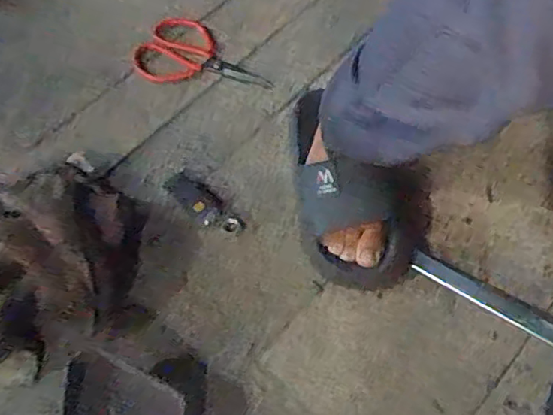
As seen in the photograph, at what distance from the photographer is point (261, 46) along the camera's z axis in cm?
78.8

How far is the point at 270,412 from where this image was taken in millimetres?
562

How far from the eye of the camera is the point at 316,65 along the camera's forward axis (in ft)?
2.509

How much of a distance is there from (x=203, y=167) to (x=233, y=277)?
14.9 centimetres

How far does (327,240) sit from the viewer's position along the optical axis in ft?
1.988

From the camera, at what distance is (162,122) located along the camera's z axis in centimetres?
75.1

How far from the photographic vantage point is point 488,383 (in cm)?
54.5

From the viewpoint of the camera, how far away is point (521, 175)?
648 millimetres

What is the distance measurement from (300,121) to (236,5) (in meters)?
0.228

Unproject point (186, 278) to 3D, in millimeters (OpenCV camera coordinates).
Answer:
(-97, 78, 638)

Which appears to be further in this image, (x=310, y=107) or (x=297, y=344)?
(x=310, y=107)

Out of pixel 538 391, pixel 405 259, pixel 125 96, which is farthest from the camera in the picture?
pixel 125 96

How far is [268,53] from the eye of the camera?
78.2 cm

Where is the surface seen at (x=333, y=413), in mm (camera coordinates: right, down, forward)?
(57, 205, 558)

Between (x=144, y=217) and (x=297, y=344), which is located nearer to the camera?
(x=297, y=344)

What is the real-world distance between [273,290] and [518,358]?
10.50 inches

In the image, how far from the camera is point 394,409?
0.549 metres

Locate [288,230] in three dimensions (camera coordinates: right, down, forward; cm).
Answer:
(1.4, 2.7, 65.8)

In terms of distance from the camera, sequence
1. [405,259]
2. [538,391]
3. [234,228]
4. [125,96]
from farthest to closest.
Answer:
[125,96] → [234,228] → [405,259] → [538,391]

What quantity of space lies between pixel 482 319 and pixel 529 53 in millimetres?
341

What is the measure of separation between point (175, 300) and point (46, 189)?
0.168 meters

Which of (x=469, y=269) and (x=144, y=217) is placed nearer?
(x=469, y=269)

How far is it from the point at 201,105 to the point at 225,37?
0.117 metres
